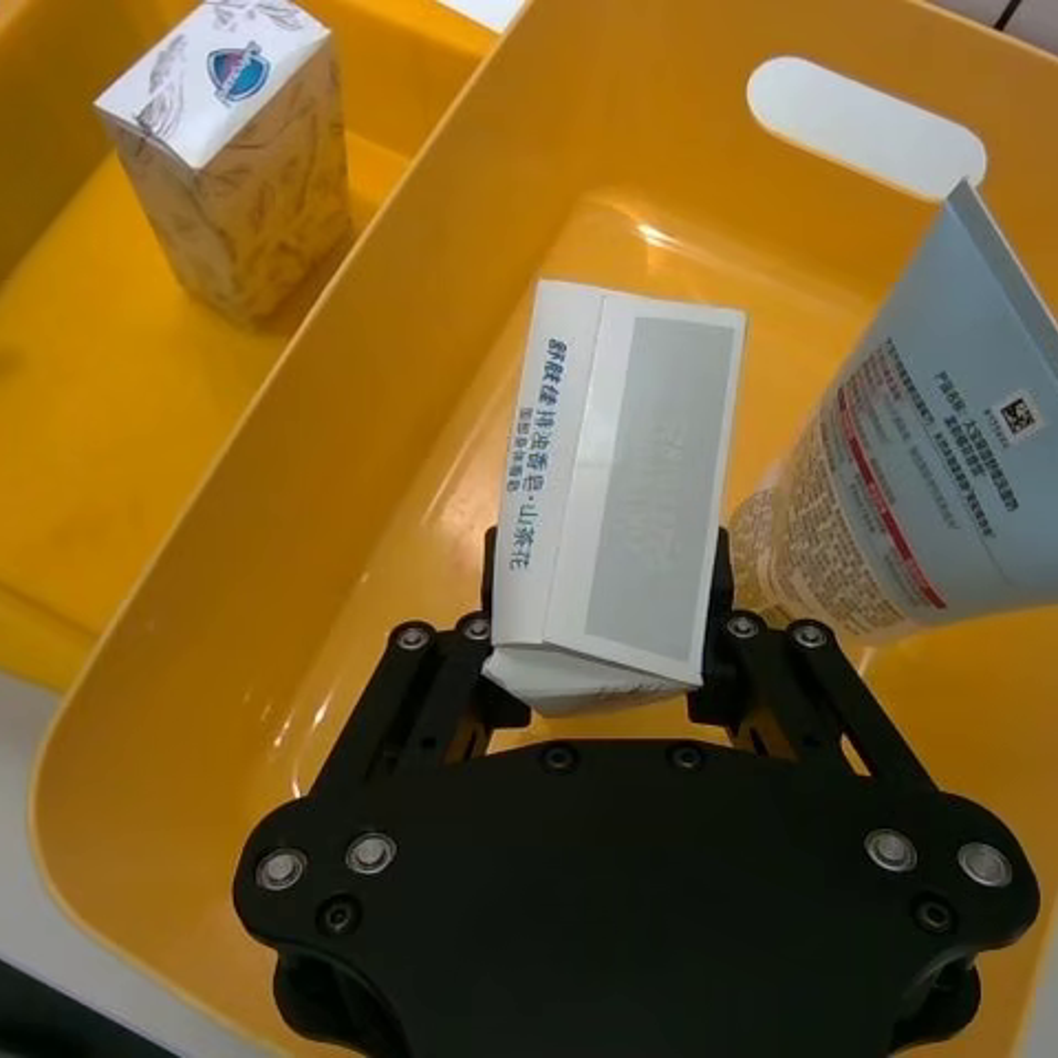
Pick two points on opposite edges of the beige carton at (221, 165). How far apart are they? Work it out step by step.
Physical size ~ 6.6 cm
Endpoints: (141, 204), (340, 108)
Size in the image = sqrt((340 - 141)**2 + (204 - 108)**2) = 221 px
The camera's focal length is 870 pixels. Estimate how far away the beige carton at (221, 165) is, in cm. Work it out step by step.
Distance from the camera = focal length * physical size / size in the image = 870 * 6.6 / 221 = 26.0 cm
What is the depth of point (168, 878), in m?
0.199
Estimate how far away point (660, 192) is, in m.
0.331
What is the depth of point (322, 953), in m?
0.100
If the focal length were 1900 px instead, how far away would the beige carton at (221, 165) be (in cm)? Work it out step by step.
Distance from the camera = focal length * physical size / size in the image = 1900 * 6.6 / 221 = 56.7 cm
